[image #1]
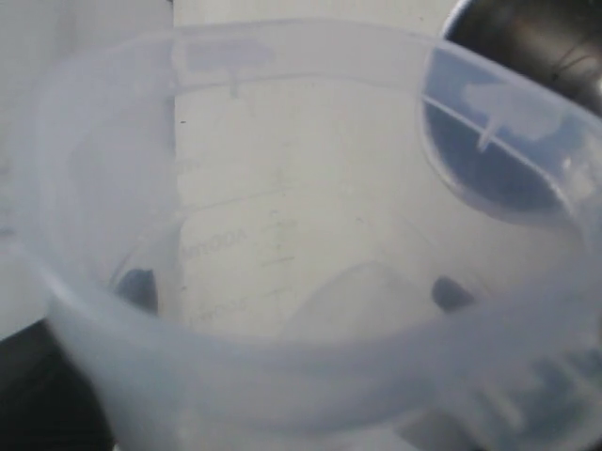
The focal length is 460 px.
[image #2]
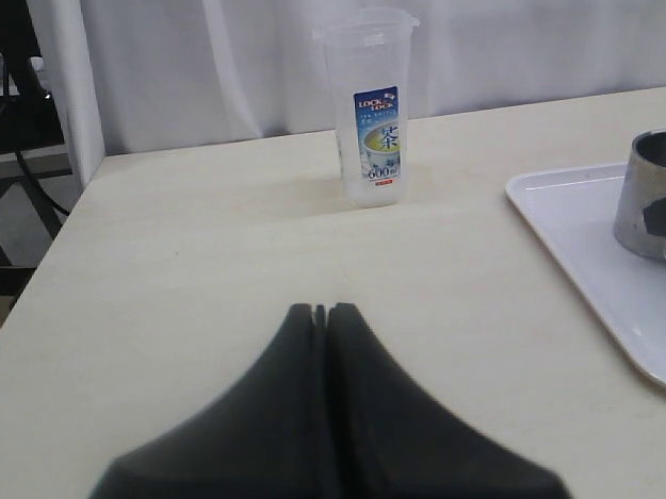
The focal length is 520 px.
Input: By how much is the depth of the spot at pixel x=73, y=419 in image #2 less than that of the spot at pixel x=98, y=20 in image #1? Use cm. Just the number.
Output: 14.1
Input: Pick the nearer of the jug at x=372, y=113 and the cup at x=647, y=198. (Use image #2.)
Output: cup
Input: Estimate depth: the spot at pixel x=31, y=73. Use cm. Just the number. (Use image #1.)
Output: 41.4
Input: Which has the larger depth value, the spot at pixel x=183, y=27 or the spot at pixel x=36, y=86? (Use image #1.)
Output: spot at pixel x=183, y=27
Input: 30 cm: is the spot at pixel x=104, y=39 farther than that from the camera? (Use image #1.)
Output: Yes.
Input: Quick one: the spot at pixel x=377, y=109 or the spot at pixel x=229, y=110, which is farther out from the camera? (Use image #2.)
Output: spot at pixel x=229, y=110
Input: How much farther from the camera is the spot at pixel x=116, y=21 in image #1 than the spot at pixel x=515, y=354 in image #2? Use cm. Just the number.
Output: 14.8
